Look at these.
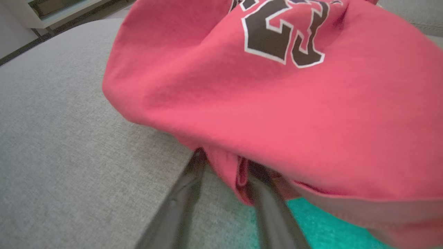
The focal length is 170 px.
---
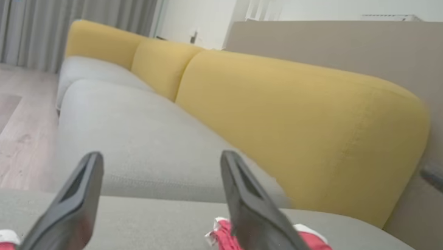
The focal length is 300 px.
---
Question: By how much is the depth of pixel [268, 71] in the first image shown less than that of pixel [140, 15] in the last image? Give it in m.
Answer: 3.290

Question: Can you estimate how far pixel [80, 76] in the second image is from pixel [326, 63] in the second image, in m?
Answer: 1.232

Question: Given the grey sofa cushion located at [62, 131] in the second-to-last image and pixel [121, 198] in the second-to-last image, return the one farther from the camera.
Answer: grey sofa cushion located at [62, 131] in the second-to-last image

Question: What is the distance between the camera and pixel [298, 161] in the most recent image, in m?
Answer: 0.888

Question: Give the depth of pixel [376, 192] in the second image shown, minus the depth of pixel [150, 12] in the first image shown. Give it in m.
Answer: 0.744

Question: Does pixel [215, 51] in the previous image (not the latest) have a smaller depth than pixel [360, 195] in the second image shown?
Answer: Yes.

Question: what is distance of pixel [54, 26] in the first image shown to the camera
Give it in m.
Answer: 1.373

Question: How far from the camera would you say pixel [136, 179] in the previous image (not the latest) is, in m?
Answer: 0.113

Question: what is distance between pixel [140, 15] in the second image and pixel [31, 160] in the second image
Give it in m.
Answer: 2.718

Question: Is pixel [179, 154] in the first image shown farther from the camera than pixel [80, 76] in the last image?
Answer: No.

